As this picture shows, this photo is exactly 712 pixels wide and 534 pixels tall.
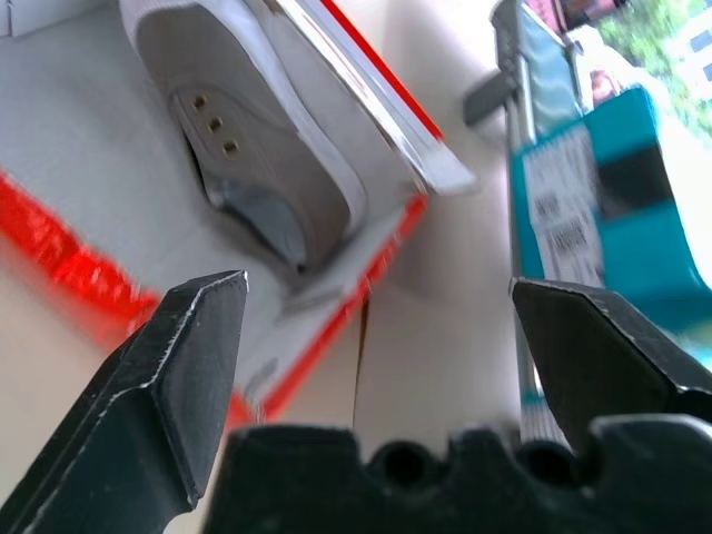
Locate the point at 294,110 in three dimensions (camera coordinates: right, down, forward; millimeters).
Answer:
(-28, -76, 215)

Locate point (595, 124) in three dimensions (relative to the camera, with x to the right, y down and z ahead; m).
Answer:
(0.143, -0.083, 0.253)

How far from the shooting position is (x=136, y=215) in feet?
0.679

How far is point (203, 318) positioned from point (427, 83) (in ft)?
1.205

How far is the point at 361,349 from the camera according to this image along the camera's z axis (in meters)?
0.250

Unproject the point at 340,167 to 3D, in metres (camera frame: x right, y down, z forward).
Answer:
(-0.005, -0.051, 0.230)

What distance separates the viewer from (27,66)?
19.9 centimetres

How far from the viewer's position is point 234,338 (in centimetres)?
9.5

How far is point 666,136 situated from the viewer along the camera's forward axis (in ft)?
0.775

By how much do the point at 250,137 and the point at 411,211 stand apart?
0.276 feet

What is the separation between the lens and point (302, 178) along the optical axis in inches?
8.33

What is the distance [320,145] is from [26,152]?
0.131m

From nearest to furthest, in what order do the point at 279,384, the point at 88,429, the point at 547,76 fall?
1. the point at 88,429
2. the point at 279,384
3. the point at 547,76

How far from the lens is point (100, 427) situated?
54 mm

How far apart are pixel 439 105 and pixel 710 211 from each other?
0.221 m

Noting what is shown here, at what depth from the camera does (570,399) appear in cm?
8.1

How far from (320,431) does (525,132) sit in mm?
321

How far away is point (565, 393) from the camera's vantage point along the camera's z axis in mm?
83

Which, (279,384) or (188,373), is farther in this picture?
(279,384)

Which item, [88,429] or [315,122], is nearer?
[88,429]

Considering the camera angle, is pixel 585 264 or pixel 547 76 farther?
pixel 547 76

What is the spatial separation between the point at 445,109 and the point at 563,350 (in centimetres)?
34.6

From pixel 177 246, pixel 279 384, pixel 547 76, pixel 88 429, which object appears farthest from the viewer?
pixel 547 76
